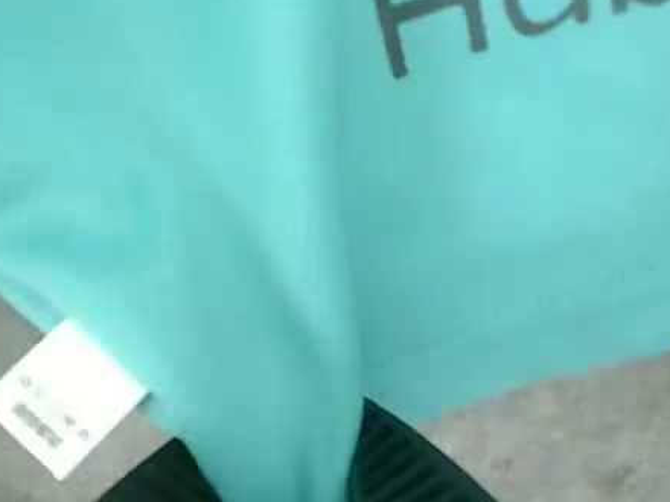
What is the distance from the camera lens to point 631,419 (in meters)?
0.167

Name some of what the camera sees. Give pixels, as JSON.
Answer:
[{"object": "teal shirt", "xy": [542, 192]}]

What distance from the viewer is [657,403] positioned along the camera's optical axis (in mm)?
163

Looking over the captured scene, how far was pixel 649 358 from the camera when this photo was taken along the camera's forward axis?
0.155m

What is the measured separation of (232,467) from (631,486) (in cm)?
12.3

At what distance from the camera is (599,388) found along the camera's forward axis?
16.3cm

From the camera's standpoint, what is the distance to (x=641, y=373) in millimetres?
158

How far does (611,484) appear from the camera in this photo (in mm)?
181

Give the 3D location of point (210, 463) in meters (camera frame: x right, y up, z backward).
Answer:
(-0.020, -0.035, -0.112)

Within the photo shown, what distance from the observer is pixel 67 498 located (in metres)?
0.220

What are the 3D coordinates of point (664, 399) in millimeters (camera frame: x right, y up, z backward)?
(80, -36, -162)

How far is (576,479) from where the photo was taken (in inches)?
7.19
